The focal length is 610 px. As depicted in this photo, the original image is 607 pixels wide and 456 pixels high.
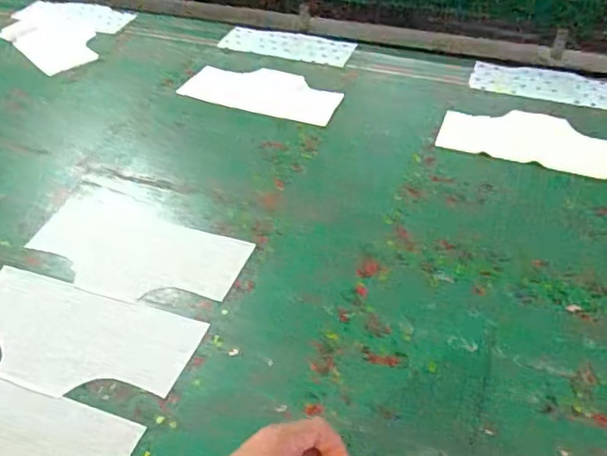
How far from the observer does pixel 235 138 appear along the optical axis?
3.547ft

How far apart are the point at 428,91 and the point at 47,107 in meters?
0.741

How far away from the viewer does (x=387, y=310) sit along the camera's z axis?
77.2cm

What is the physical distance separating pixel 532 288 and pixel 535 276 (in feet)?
0.074

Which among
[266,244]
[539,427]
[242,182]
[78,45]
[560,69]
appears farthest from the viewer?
[78,45]

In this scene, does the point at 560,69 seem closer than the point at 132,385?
No

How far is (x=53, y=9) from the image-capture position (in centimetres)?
155.9

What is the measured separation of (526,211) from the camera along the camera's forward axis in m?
0.887

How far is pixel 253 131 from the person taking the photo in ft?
3.586

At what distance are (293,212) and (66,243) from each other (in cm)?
33.4

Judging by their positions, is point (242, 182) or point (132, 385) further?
point (242, 182)

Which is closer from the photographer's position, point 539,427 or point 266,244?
point 539,427

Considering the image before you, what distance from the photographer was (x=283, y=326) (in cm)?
76.4

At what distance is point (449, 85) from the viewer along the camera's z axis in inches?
46.90

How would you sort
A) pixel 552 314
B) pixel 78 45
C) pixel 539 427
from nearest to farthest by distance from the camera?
pixel 539 427 < pixel 552 314 < pixel 78 45

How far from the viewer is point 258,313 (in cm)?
78.1

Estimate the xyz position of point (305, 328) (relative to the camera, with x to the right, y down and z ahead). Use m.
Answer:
(0.003, 0.124, 0.758)

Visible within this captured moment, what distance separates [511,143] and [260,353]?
577mm

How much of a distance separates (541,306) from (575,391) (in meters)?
0.119

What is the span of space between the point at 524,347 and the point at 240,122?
0.640 metres

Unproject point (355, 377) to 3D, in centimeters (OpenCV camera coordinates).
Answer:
(6.0, 17.1, 70.2)

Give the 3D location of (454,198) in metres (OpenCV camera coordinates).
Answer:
(0.226, -0.044, 0.917)

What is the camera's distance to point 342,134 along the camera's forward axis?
1081 mm
